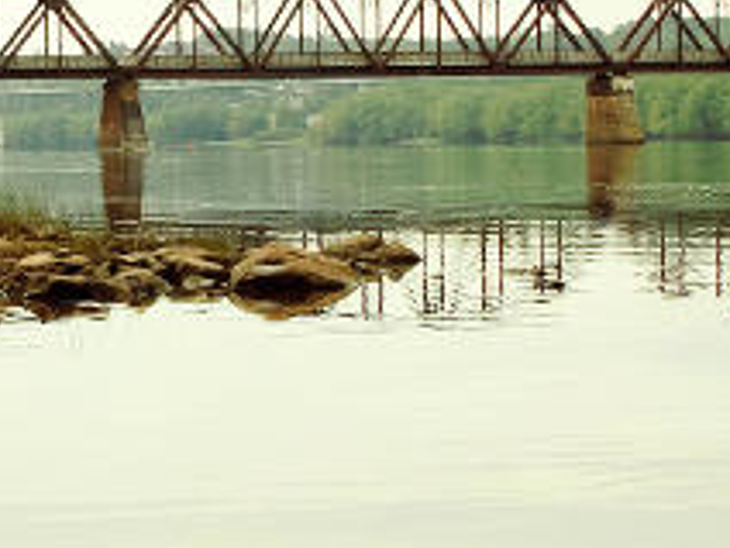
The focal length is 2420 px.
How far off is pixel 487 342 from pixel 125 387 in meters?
6.61

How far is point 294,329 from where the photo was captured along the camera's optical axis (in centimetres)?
3098

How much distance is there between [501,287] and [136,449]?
19.8 meters

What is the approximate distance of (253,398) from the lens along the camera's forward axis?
76.6 feet

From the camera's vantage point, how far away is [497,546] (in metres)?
15.6

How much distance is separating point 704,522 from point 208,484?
3723 millimetres

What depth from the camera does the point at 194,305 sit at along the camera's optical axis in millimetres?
34982

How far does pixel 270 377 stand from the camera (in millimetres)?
25167

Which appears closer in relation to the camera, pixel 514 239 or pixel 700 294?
pixel 700 294

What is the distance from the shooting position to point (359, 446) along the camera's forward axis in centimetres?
2003

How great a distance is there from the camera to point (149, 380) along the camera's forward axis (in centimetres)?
2486

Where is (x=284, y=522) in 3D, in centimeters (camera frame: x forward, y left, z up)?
(1641, 55, -167)

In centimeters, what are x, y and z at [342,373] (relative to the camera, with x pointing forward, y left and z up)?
(2562, 24, -105)

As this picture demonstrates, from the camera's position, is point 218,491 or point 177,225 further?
point 177,225

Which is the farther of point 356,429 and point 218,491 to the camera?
point 356,429

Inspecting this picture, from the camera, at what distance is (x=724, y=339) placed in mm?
30029

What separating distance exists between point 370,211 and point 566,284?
34.3 meters

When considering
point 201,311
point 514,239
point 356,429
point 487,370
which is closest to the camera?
point 356,429

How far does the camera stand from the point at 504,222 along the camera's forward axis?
64.0m

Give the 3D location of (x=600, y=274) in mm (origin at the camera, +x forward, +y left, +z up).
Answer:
(42744, -4091, 12)

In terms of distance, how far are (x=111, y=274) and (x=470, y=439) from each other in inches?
681

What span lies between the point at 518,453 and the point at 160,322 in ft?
42.5

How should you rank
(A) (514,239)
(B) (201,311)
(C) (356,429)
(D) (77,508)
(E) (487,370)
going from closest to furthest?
(D) (77,508)
(C) (356,429)
(E) (487,370)
(B) (201,311)
(A) (514,239)
